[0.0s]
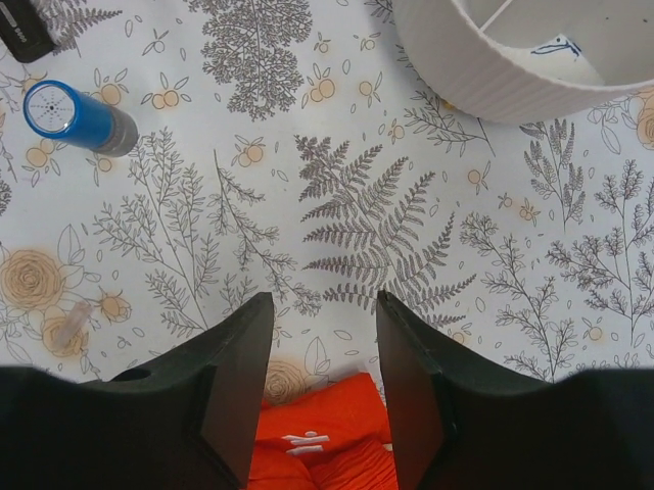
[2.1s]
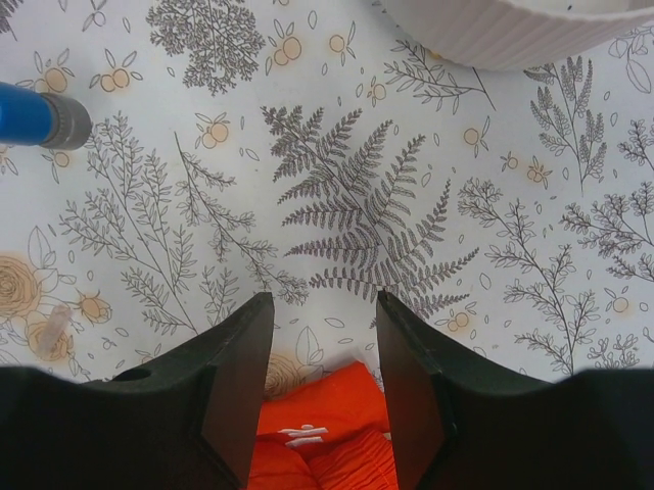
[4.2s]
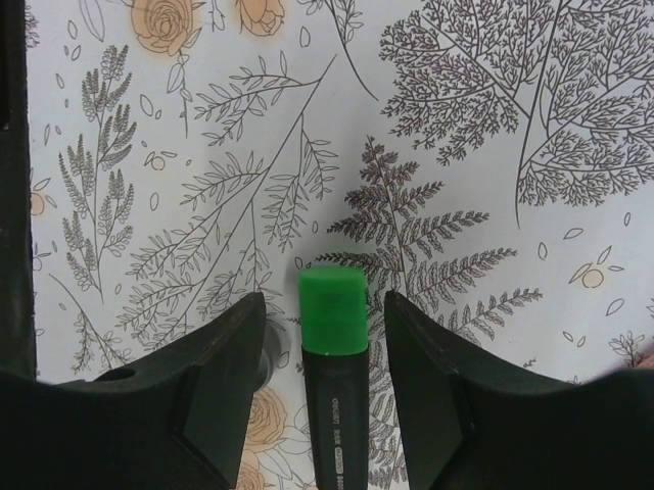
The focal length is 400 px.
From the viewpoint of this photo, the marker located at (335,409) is 16.5 centimetres away.
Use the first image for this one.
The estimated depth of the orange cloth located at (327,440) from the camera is 25.9 centimetres.
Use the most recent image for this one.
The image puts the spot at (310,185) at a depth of 16.1 centimetres.
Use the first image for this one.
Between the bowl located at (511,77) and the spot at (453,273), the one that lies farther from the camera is the spot at (453,273).
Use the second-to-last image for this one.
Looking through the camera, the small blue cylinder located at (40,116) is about 18.9 centimetres away.
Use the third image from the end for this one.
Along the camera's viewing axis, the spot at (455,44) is 17.3 centimetres out.
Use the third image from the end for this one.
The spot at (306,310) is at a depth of 26.1 centimetres.
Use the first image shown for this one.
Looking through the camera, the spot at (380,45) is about 24.7 centimetres away.
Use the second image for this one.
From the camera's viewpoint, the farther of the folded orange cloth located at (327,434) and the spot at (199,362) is the folded orange cloth located at (327,434).
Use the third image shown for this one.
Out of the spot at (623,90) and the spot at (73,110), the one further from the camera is the spot at (73,110).
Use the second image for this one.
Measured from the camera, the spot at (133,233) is 23.6 centimetres away.
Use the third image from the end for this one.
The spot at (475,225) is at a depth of 25.8 centimetres.
